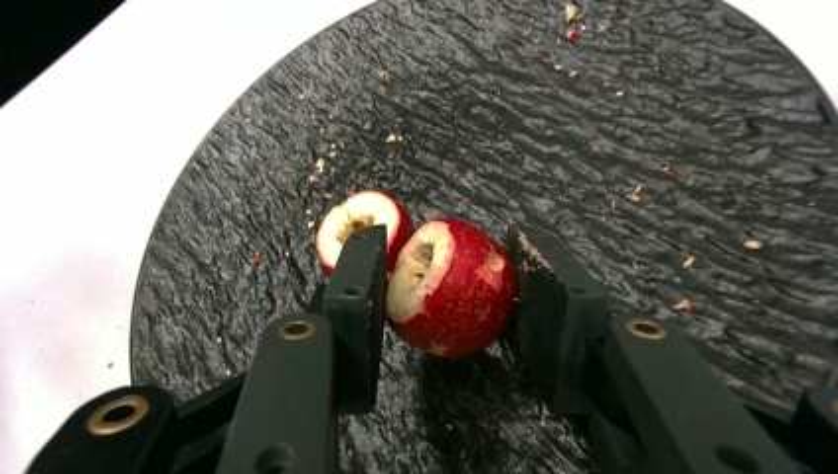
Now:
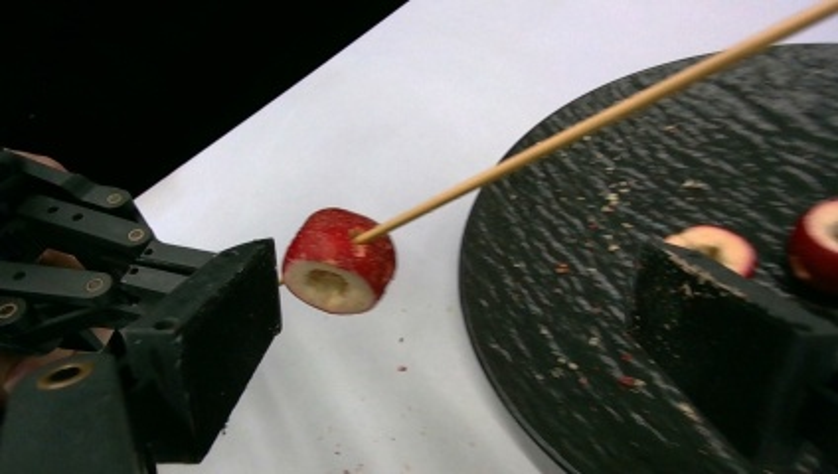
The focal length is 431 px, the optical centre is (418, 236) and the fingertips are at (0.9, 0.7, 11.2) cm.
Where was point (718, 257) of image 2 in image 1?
[373, 225]
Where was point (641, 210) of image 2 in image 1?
[346, 175]
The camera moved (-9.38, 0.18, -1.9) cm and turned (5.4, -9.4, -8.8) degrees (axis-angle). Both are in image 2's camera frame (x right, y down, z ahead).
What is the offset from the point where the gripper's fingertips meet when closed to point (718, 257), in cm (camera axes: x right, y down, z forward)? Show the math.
In image 1: (373, 225)
Lens distortion: small
Without the rotation = (373, 225) rotated by (-5.4, 9.4, 8.8) degrees = (443, 264)
Shift in x = 443 − 718 = -275 px
Pixels from centre = 443 − 418 = 25 px
Depth = (focal length × move right − pixels from centre × move ahead) ÷ shift = (431 × (-9.38) − 25 × (-1.9)) ÷ (-275) = (-4042.78 − (-47.5)) ÷ (-275) = -3995.28 ÷ (-275) = 14.5 cm
Right of the camera = (x − centre x) × depth ÷ focal length = (718 − 418) × 14.5 ÷ 431 = 10.1 cm
Down from the camera = (y − centre y) × depth ÷ focal length = (257 − 236) × 14.5 ÷ 431 = 0.7 cm
Offset = (right, down, depth) − fingertips = (10.1, 0.7, 14.5) − (0.9, 0.7, 11.2) = (9.2, 0.0, 3.3) cm
Between the fingers? no
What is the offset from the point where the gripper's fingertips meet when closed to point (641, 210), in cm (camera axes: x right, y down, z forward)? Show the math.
In image 1: (346, 175)
Lens distortion: small
Without the rotation = (346, 175) rotated by (-5.4, 9.4, 8.8) degrees = (424, 212)
Shift in x = 424 − 641 = -217 px
Pixels from centre = 424 − 418 = 6 px
Depth = (focal length × move right − pixels from centre × move ahead) ÷ shift = (431 × (-9.38) − 6 × (-1.9)) ÷ (-217) = (-4042.78 − (-11.4)) ÷ (-217) = -4031.38 ÷ (-217) = 18.6 cm
Right of the camera = (x − centre x) × depth ÷ focal length = (641 − 418) × 18.6 ÷ 431 = 9.6 cm
Down from the camera = (y − centre y) × depth ÷ focal length = (210 − 236) × 18.6 ÷ 431 = -1.1 cm
Offset = (right, down, depth) − fingertips = (9.6, -1.1, 18.6) − (0.9, 0.7, 11.2) = (8.7, -1.8, 7.4) cm
Between the fingers? no
